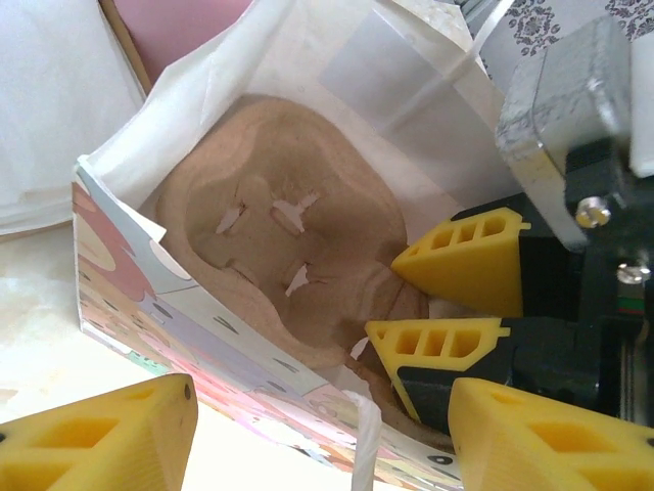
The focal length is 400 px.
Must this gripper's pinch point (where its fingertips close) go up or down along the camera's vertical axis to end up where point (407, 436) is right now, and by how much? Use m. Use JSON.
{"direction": "down", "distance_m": 0.028}

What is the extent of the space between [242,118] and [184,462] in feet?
0.398

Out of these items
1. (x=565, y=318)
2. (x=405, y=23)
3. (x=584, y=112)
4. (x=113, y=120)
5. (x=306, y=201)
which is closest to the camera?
(x=584, y=112)

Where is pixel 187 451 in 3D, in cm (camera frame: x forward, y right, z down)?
(9.1, -3.0, 4.6)

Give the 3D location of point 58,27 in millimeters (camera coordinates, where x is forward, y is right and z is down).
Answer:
(285, -188, -159)

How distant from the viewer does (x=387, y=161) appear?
18.8cm

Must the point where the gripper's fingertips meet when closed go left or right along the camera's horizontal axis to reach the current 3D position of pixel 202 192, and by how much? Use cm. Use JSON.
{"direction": "left", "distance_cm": 4.4}

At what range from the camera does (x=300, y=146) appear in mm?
179

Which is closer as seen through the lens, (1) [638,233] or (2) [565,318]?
(1) [638,233]

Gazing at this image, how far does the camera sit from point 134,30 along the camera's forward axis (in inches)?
12.31

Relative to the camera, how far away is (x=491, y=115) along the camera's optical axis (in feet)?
0.491

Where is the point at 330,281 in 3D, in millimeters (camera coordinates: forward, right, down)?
(186, 5, 15)

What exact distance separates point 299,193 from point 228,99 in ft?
0.190

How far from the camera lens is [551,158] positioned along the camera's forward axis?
8.1 cm

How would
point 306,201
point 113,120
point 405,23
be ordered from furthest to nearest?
point 113,120 → point 306,201 → point 405,23

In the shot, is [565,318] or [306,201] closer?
[565,318]

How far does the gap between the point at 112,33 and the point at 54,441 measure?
0.338 meters

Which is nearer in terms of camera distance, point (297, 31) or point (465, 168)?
point (297, 31)

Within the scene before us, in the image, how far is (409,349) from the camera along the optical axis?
0.495ft

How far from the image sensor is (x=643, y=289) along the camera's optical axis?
11.0 centimetres

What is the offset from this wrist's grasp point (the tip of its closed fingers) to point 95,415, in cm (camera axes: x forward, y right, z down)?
(-2.2, -4.1, -0.4)

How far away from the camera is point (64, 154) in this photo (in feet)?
0.871

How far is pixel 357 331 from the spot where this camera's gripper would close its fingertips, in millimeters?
77

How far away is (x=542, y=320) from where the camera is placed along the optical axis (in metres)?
0.117

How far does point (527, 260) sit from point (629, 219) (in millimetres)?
74

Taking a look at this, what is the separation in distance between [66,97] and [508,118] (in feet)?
0.980

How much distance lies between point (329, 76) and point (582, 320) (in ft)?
0.417
